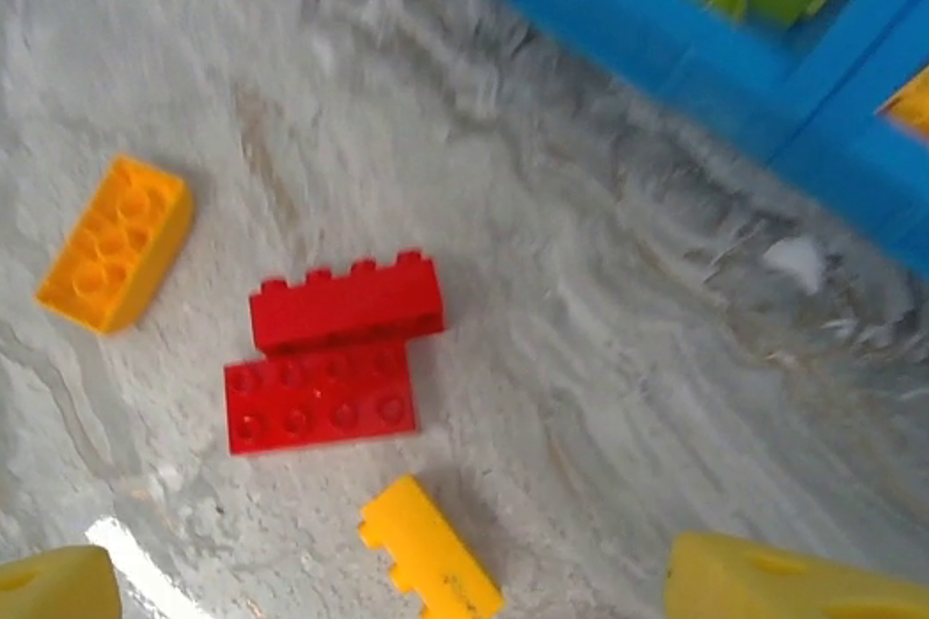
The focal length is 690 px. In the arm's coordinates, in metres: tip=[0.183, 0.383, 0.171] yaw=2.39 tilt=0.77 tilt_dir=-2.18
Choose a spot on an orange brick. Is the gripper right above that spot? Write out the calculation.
Orange brick: at (117, 243)
Where the gripper would land: (441, 553)
Gap right in the picture ~ -0.117 m
Gap up in the picture ~ 0.111 m
Picture right, in the arm's axes = (cos(yaw), sin(yaw)) = (cos(2.39), sin(2.39)) = (-0.731, 0.683)
Picture up, in the arm's axes = (-sin(yaw), cos(yaw)) = (-0.683, -0.731)
Move = gap right * picture right + gap up * picture up = -0.117 * (-0.731, 0.683) + 0.111 * (-0.683, -0.731) = (0.010, -0.161) m
Goal = tip + move = (0.183, 0.383) + (0.010, -0.161) = (0.193, 0.222) m
Distance to move = sqrt(0.010**2 + (-0.161)**2) = 0.161 m
Lined up (within 0.02 m)? 0.161 >= 0.02, so no
